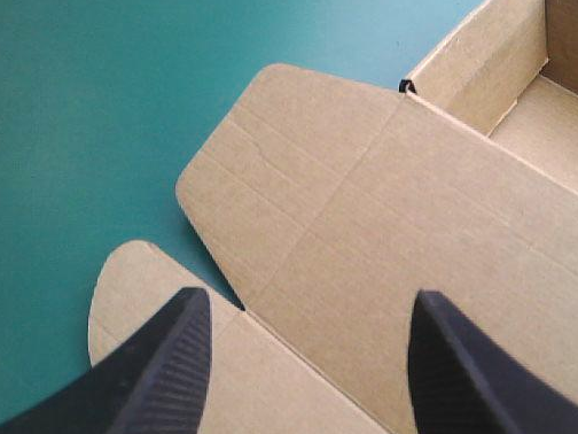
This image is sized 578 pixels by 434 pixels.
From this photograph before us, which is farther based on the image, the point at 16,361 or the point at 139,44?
the point at 139,44

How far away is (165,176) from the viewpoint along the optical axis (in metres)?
0.445

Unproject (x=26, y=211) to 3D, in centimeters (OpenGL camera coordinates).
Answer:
(-19.2, 0.4, -42.5)

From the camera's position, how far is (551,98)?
48.5cm

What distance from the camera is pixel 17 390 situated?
1.190ft

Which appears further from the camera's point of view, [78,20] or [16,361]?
[78,20]

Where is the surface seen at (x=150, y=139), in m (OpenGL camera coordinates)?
(-0.112, 0.063, -0.461)

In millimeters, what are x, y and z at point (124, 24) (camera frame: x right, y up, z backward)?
(-153, 179, -524)

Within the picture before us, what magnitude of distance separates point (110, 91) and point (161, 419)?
439 millimetres

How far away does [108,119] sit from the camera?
1.537ft

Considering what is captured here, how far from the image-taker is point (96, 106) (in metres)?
0.476

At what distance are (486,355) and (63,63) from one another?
1.606 ft

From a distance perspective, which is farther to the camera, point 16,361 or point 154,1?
point 154,1

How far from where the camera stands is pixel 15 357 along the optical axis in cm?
37.3

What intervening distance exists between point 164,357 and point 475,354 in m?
0.050

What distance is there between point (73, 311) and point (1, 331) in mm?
45

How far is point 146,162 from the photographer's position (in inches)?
17.72

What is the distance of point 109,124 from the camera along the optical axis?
46.7cm

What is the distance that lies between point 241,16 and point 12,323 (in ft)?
1.087

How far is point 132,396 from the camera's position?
0.261 feet

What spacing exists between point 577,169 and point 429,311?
1.322ft
